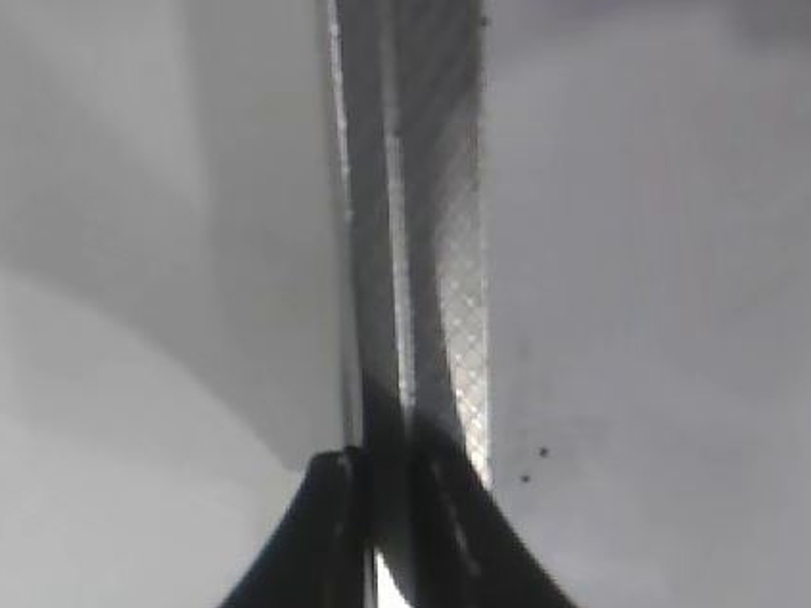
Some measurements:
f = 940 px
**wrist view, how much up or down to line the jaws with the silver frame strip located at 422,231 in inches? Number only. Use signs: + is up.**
+1.7

